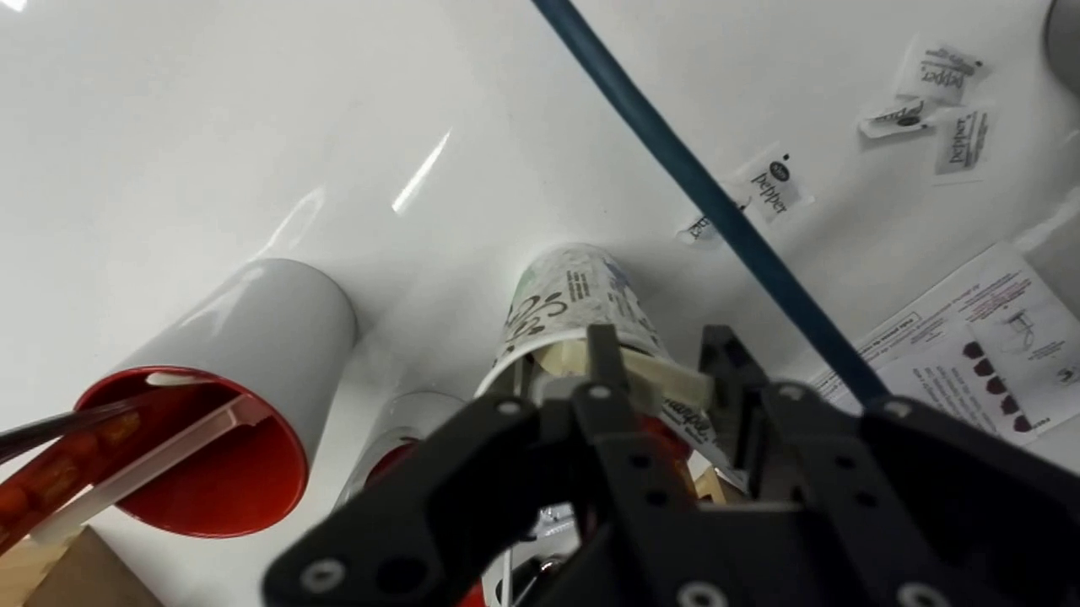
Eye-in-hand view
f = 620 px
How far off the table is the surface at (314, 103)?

approximately 0.0 centimeters

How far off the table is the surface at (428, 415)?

approximately 2.6 centimeters

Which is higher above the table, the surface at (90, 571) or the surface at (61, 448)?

the surface at (61, 448)

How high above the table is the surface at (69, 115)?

approximately 0.0 centimeters

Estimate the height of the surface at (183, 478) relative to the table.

approximately 9.2 centimeters

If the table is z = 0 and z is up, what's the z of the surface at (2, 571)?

approximately 3.2 centimeters

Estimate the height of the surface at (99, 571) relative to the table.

approximately 1.9 centimeters

